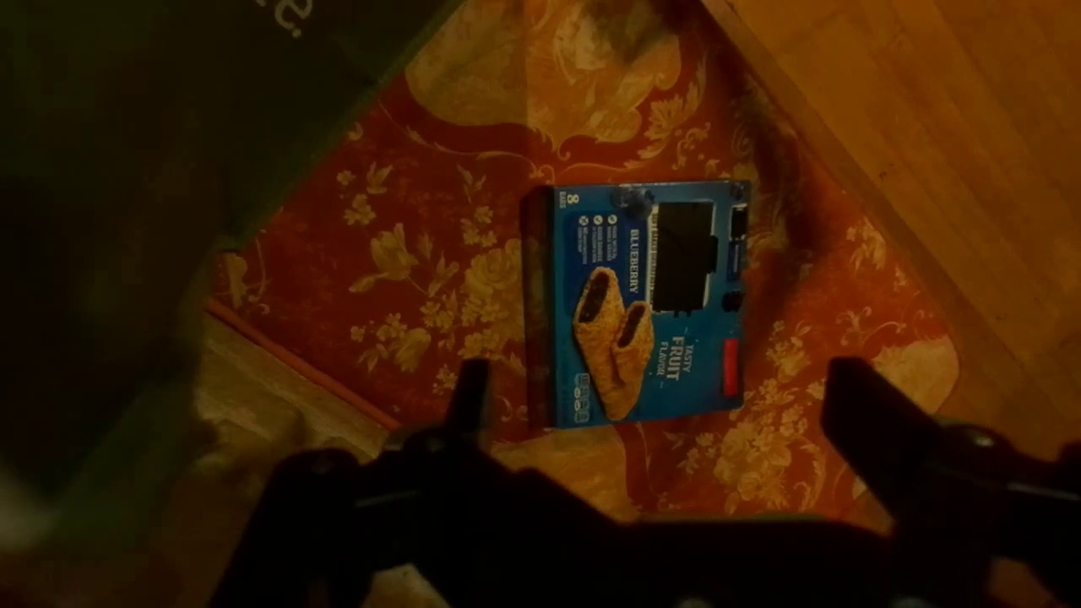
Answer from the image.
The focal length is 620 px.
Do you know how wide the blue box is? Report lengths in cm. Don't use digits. seventeen centimetres
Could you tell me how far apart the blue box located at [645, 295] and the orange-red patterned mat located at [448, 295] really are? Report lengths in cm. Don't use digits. seventeen centimetres
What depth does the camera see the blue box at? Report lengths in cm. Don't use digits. fifty-two centimetres
